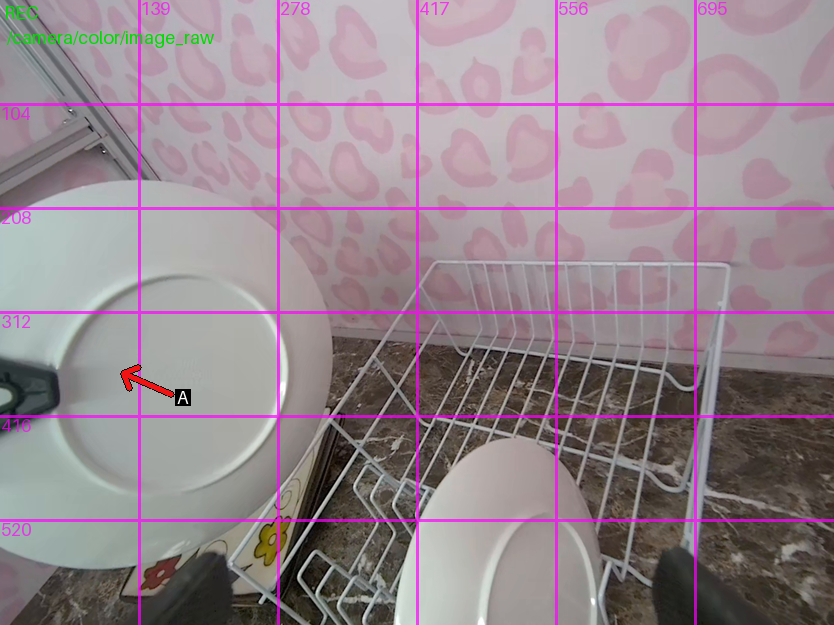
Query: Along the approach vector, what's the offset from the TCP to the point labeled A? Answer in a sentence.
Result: It's 112 mm.
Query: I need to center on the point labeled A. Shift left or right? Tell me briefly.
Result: The point labeled A? left.
